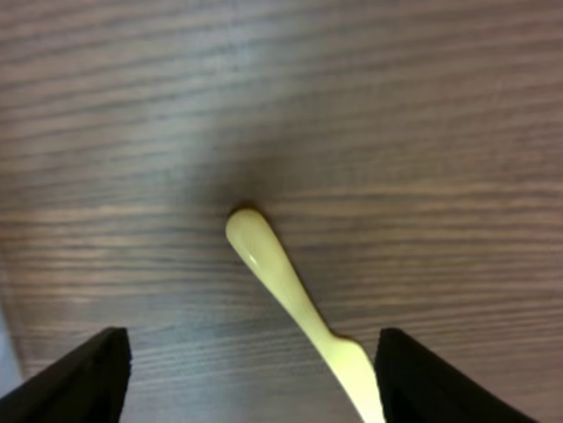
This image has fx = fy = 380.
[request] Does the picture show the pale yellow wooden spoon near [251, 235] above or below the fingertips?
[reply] Above
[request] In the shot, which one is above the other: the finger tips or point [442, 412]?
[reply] The finger tips
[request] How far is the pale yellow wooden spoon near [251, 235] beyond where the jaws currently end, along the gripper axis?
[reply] About 4.4 in
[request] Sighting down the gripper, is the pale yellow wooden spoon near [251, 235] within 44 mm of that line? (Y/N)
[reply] Y
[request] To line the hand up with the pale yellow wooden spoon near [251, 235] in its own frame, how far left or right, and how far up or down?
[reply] Right: 0.1 in, down: 1.1 in
